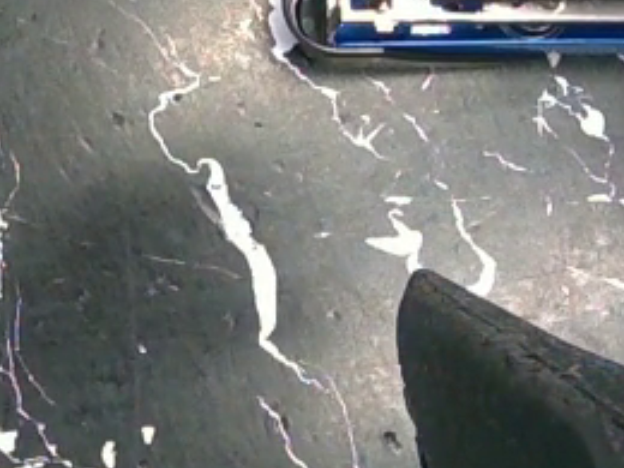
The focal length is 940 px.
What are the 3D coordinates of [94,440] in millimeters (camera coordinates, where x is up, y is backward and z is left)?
(-54, -246, 57)

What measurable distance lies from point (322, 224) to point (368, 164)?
19 mm

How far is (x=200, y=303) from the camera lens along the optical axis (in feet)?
0.807

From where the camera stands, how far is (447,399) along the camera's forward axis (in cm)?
13.2

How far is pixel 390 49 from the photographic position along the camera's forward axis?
22.5cm

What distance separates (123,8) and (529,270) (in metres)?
0.124

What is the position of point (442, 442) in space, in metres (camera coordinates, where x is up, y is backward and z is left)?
(-0.028, -0.134, -0.017)

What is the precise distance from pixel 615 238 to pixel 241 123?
0.099m

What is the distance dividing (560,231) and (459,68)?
4.9 centimetres

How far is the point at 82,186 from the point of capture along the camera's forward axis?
0.239 m

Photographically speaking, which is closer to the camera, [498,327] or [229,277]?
[498,327]

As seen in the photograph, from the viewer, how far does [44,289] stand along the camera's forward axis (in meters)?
0.240

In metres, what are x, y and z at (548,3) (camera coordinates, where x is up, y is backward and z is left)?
(0.053, -0.227, -0.053)

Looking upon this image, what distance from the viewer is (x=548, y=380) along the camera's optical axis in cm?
10.4

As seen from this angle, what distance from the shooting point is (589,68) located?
0.253 m

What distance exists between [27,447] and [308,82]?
0.121 metres

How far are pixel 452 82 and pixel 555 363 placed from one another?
5.91 inches

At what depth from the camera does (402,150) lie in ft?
0.817

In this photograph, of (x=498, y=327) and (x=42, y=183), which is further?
(x=42, y=183)

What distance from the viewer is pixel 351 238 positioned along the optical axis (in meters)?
0.249
